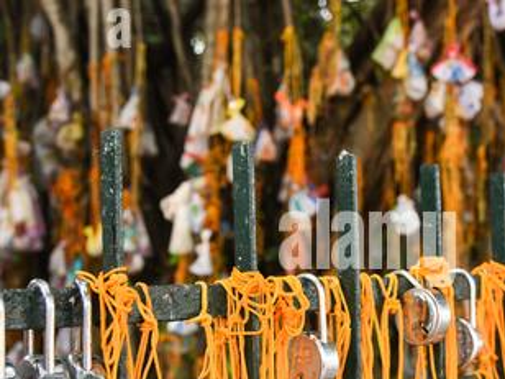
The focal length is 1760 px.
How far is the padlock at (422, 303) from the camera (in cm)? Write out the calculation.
Edge pixels: (406, 270), (417, 345)
Real size ≈ 8.0 cm
Size in pixels = sqrt((417 - 406)^2 + (345 - 270)^2) = 76 px
Distance = focal length * real size / size in pixels = 1760 * 8.0 / 76 = 185.3 cm
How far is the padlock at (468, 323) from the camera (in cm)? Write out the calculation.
Edge pixels: (462, 268), (472, 363)
Real size ≈ 10.6 cm
Size in pixels = sqrt((472 - 462)^2 + (363 - 268)^2) = 96 px
Distance = focal length * real size / size in pixels = 1760 * 10.6 / 96 = 194.3 cm
